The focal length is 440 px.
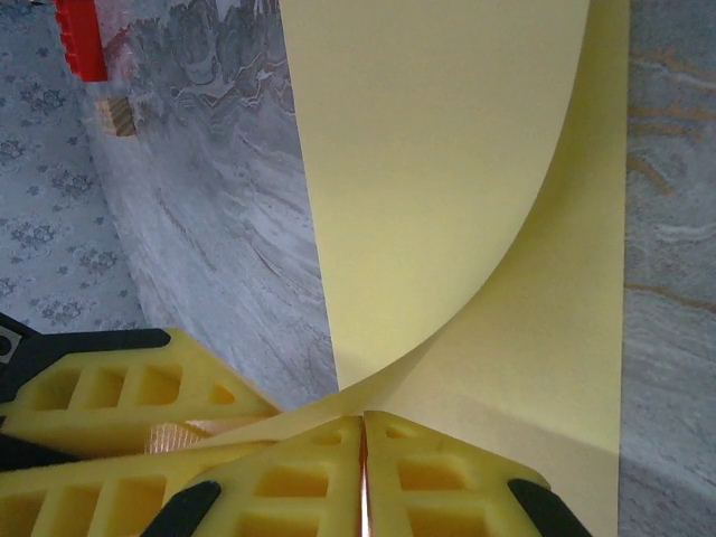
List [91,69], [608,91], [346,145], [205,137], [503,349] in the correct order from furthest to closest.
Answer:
[91,69]
[205,137]
[346,145]
[503,349]
[608,91]

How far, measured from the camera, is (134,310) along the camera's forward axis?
0.674m

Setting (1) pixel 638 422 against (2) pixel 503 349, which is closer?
(1) pixel 638 422

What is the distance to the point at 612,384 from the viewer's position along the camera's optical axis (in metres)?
0.087

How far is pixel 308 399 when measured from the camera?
0.224 m

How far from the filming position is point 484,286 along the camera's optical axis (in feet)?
0.345

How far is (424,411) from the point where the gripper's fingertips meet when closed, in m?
0.053

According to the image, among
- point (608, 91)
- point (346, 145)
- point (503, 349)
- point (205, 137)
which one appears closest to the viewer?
point (608, 91)

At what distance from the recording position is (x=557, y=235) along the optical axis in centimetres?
8.7

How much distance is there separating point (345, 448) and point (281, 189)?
123 mm

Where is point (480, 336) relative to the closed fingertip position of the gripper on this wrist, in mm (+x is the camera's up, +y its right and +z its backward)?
(18, 30, -18)

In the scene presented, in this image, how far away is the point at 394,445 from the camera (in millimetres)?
75

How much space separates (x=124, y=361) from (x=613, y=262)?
0.363 ft

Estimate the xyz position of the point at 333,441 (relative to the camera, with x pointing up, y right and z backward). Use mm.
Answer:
(-31, -5, -78)

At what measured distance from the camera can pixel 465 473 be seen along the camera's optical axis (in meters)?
0.068

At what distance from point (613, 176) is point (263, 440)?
8.6 centimetres

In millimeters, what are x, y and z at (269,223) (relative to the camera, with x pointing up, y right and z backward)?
(20, -40, -196)

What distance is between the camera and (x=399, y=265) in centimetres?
12.8

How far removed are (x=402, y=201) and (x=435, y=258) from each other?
0.060 ft

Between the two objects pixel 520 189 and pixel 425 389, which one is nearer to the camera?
pixel 520 189

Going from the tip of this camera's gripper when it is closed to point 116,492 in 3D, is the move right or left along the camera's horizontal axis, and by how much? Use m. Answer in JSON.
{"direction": "left", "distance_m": 0.049}

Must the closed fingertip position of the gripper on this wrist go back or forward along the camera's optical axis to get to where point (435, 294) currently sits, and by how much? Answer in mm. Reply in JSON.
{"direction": "forward", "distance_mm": 26}

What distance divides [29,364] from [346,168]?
0.099 m

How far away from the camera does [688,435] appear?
79mm

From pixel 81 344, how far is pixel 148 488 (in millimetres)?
45

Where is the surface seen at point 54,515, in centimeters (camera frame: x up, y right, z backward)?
(-4.7, -5.8, -8.3)

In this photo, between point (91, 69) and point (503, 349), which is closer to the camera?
point (503, 349)
